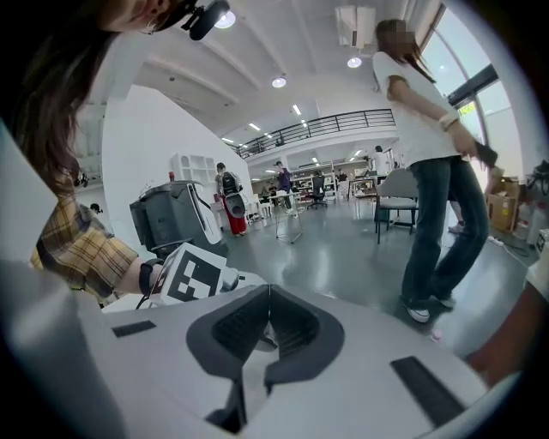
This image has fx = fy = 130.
Camera distance of point (317,193)? -> Close to 11.8 ft.
Estimate the depth separation of point (236,116) relative to point (223,187). -> About 11.1 ft further away.
How far from the camera would you say point (282,241) is? -> Approximately 6.2 ft.
How far apart, point to point, are point (282,241) and point (236,116)? -> approx 23.3 ft
Looking at this photo, what's the depth of point (353,265)? -> I'd estimate 3.4 ft.
Who's closer to the camera, point (381,250) or point (273,237)? -> The nearer one is point (381,250).
Taking depth into account, what's the distance between point (317,193) and point (223,187)? -> roughly 8.7 ft
